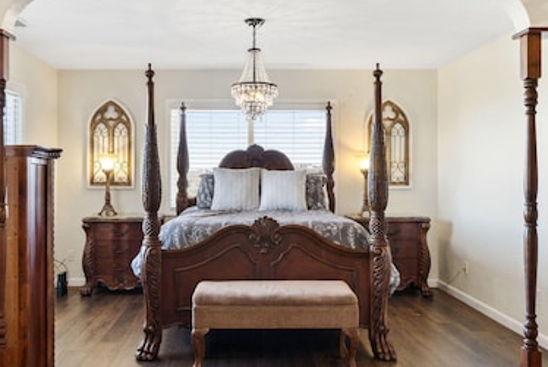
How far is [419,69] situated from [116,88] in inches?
141

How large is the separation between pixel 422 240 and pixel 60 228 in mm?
4154

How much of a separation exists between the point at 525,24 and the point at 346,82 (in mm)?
4104

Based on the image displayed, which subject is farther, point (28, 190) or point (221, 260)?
point (221, 260)

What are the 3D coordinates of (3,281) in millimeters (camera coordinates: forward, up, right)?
(2112, -406, -1126)

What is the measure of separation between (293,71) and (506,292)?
328cm

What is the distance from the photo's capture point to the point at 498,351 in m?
4.05

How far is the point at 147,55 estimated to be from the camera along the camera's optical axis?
548 cm

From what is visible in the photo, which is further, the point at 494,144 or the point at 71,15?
the point at 494,144

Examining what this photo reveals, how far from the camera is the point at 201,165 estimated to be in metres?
6.24

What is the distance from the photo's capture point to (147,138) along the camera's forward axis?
13.1 feet

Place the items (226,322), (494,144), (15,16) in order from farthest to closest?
(494,144) > (226,322) > (15,16)

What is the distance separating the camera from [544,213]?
13.8 feet

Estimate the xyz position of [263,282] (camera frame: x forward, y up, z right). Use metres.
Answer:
(3.78, -0.71, -0.08)

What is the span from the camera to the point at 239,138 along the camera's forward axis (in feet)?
20.7

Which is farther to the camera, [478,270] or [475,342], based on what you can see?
[478,270]

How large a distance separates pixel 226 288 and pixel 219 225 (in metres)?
0.65

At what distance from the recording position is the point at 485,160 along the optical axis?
5.27 m

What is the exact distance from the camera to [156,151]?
397cm

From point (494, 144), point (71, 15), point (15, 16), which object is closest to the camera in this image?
point (15, 16)

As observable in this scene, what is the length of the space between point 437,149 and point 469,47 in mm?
1378

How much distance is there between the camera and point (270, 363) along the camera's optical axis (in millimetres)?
3669

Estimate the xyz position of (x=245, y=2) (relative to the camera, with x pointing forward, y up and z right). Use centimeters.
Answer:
(394, 133, -22)
